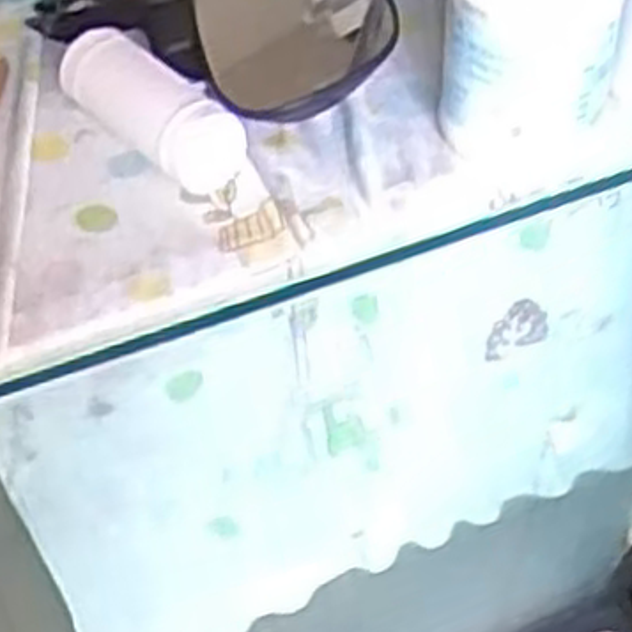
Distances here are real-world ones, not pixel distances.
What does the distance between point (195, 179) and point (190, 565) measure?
29.0cm

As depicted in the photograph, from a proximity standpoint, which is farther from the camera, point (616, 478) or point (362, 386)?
point (616, 478)

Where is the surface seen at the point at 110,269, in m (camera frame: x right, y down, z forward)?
(-0.126, -0.028, 0.782)

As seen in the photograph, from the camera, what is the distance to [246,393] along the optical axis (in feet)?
2.71

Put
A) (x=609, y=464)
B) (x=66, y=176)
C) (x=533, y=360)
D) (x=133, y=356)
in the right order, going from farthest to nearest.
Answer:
(x=609, y=464), (x=533, y=360), (x=66, y=176), (x=133, y=356)

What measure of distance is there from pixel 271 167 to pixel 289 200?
0.112ft

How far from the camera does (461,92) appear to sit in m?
0.82

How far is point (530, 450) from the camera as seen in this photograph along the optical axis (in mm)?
1037

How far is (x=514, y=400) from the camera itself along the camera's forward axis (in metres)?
0.98

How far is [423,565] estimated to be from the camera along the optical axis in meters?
1.15

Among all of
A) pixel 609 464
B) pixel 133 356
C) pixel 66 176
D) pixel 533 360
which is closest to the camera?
pixel 133 356

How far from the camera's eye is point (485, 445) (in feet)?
3.31

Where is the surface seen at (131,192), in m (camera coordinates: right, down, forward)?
(-0.120, -0.080, 0.834)

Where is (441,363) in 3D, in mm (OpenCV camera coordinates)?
(92, 35, 908)

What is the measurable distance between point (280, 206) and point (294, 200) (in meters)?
0.01

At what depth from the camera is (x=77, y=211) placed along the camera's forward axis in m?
0.82

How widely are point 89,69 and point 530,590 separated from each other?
0.65 meters

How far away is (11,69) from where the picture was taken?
0.90 m

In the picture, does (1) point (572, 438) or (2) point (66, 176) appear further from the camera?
(1) point (572, 438)

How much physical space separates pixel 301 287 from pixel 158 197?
0.13 meters

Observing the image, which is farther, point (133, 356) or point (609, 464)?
point (609, 464)

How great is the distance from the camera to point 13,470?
2.518 ft

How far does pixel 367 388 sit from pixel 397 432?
7.0 centimetres
